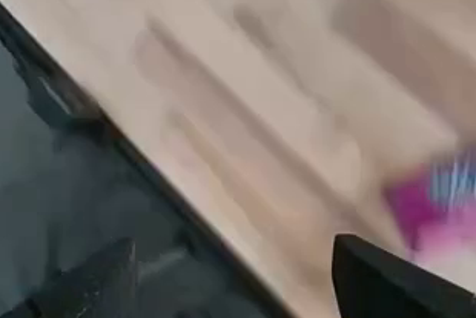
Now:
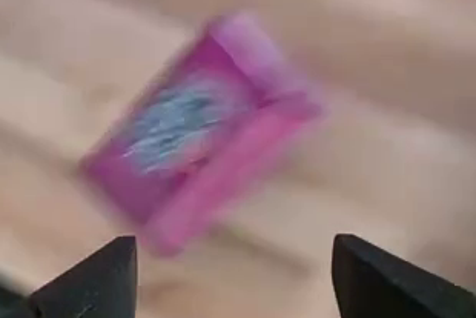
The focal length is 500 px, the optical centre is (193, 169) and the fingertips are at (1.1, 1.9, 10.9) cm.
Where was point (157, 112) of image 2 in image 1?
[450, 173]
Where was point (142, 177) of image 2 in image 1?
[427, 204]
